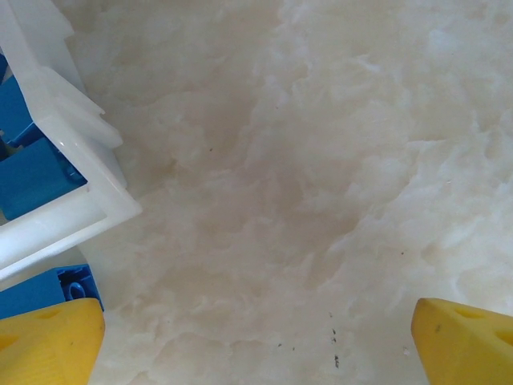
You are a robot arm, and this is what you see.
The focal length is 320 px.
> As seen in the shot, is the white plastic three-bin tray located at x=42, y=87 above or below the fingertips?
above
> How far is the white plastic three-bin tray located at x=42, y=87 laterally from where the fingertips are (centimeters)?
left 9.1 centimeters
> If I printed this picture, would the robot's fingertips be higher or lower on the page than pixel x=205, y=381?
higher
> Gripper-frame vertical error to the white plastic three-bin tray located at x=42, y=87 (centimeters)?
up 5.6 centimeters
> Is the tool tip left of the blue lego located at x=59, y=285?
nope
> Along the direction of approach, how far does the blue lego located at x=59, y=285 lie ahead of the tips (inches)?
2.4 inches
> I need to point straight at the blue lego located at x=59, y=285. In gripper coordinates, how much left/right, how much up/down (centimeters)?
left 10.5 centimeters; down 4.2 centimeters
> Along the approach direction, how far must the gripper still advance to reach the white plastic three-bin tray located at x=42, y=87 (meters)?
0.070 meters
